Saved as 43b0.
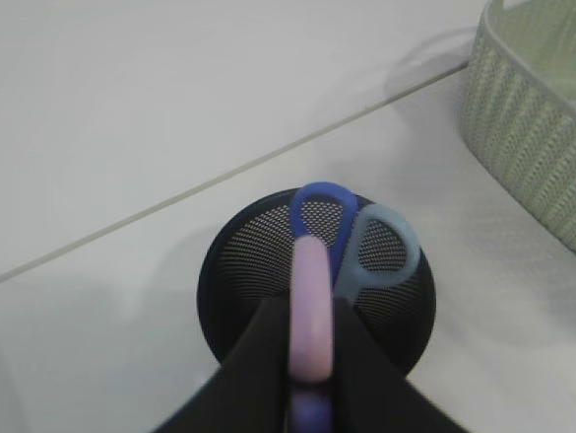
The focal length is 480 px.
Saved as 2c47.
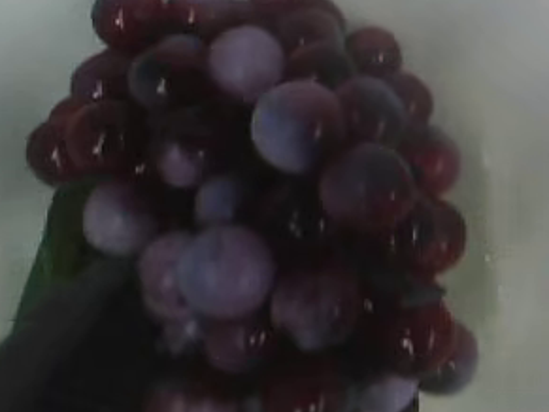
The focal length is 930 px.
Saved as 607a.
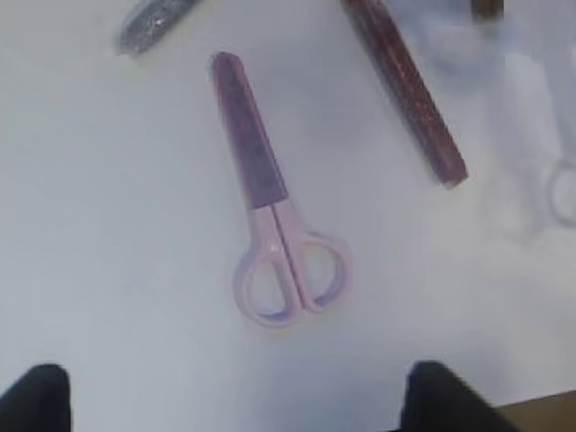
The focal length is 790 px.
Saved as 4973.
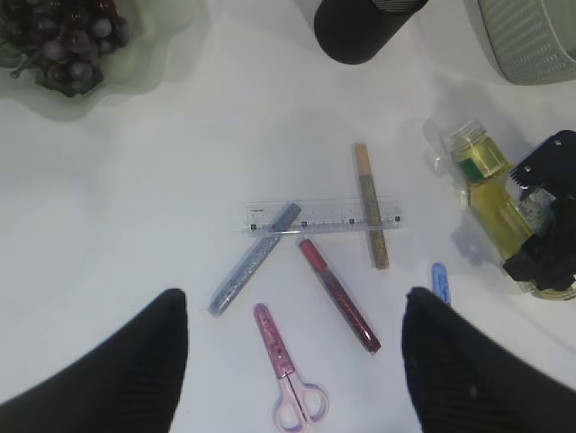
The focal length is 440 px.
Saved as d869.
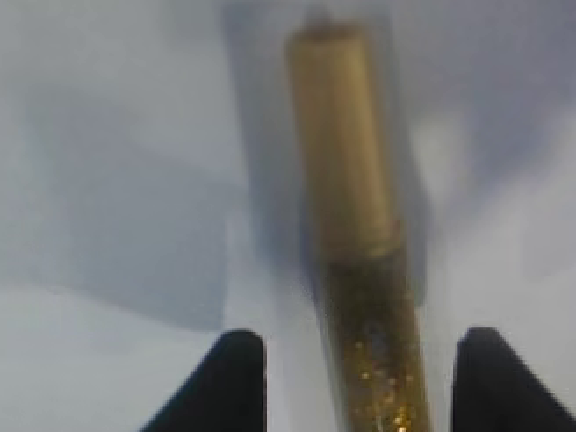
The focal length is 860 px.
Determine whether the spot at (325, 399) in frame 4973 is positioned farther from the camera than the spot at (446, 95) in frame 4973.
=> no
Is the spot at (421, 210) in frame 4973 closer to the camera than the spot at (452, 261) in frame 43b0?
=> no
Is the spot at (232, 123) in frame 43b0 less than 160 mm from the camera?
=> no
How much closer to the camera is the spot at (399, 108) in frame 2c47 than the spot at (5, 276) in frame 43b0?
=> 84 mm
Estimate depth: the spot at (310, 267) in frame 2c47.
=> about 186 mm
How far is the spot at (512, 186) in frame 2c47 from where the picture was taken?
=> about 257 mm
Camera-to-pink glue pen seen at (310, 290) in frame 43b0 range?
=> about 94 mm
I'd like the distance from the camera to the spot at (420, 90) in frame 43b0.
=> about 366 mm
